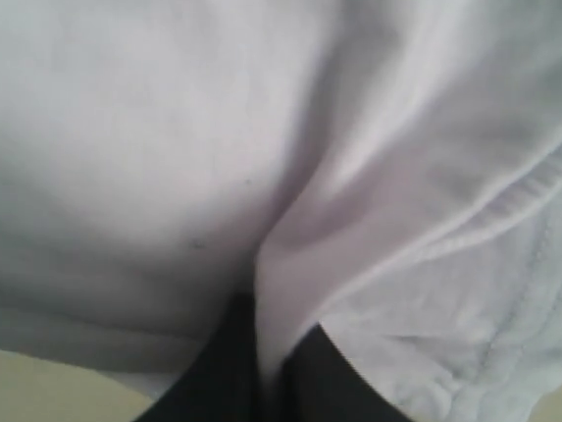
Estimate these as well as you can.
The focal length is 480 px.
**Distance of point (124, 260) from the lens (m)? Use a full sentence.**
From the lens, point (124, 260) is about 0.107 m away.

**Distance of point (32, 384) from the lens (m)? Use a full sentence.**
From the lens, point (32, 384) is about 0.157 m away.

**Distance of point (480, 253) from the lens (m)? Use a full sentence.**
From the lens, point (480, 253) is about 0.122 m away.

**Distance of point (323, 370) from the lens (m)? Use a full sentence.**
From the lens, point (323, 370) is about 0.084 m away.

